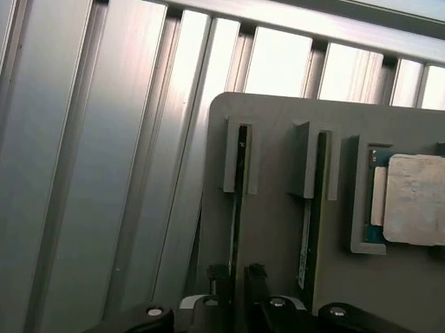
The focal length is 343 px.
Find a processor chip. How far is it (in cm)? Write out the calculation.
Position in the image: (426, 199)
Edges: (424, 244), (431, 155)
Size in pixels = √((431 - 424)² + (244 - 155)²) = 89 px
Real size ≈ 4.3 cm
Distance from the camera = focal length × real size / size in pixels = 343 × 4.3 / 89 = 16.6 cm
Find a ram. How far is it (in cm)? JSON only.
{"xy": [236, 218], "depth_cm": 15.9}
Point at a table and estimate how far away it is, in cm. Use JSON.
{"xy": [68, 164], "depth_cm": 18.3}
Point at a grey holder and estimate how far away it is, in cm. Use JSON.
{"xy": [277, 253], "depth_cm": 17.4}
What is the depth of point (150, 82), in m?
0.183
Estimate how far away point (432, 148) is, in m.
0.176
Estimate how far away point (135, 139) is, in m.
0.184
